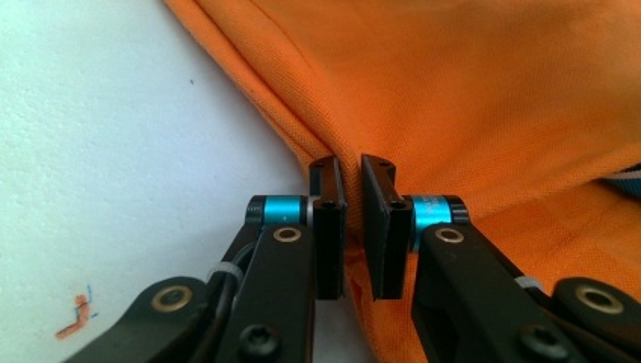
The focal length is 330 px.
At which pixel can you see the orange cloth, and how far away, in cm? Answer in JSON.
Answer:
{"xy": [469, 91], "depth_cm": 15.2}

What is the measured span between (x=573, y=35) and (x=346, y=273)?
0.183 m

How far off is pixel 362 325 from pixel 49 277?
3.58 inches

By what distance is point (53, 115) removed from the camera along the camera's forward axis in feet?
0.400

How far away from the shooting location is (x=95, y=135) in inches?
4.74

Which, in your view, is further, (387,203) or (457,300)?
(387,203)

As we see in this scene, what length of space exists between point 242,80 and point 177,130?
32 millimetres

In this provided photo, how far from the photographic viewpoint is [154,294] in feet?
0.194

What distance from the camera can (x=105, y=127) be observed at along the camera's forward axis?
0.123m

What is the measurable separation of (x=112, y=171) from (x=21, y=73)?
0.205 ft

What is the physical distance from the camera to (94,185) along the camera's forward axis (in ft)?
0.363

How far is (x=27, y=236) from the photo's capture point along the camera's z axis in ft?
0.327

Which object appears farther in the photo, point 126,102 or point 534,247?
point 126,102

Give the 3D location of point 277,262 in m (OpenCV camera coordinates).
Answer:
(-0.008, 0.016, 0.064)

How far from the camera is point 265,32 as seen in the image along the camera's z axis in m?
0.130

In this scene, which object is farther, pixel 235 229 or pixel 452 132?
pixel 452 132

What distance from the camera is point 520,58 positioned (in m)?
0.166

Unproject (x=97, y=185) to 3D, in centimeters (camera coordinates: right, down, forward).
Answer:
(-7.6, 0.1, 11.1)
